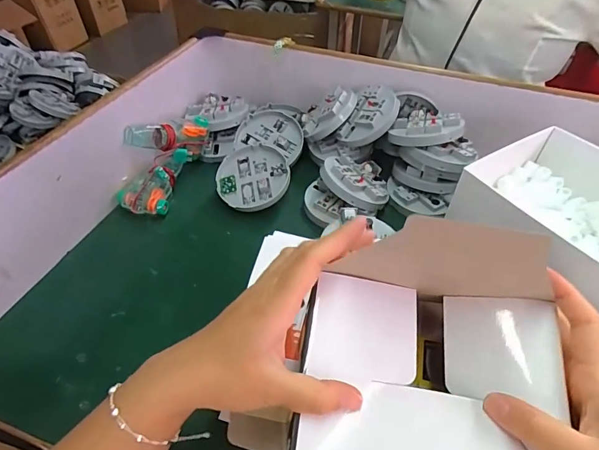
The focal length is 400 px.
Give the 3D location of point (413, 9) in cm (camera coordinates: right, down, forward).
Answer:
(23.9, -45.0, 84.3)

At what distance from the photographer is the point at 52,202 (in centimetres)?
45.7

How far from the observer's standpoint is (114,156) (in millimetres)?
533

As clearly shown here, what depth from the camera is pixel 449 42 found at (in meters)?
0.792

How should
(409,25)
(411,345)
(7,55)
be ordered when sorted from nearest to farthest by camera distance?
1. (411,345)
2. (409,25)
3. (7,55)

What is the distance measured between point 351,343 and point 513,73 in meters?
0.742

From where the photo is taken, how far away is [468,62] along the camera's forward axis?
0.799m

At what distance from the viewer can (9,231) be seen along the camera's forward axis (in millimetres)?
412

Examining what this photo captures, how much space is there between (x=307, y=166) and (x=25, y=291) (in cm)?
41.6

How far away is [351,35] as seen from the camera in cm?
170.6

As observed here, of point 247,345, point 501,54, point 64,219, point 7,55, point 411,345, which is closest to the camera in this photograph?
point 247,345

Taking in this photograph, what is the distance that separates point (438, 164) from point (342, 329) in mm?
341

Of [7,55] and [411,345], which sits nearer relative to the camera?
[411,345]

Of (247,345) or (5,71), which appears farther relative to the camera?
(5,71)

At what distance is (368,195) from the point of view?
538mm

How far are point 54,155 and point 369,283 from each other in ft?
1.238

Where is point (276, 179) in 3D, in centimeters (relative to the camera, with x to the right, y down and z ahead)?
(-3.3, -6.4, 56.1)

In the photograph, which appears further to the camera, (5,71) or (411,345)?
(5,71)

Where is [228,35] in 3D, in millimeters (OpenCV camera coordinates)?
(-119, -316, 675)

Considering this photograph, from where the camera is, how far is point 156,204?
0.541 m

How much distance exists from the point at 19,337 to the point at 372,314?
16.46 inches

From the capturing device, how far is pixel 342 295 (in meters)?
0.287

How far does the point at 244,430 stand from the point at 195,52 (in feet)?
1.805
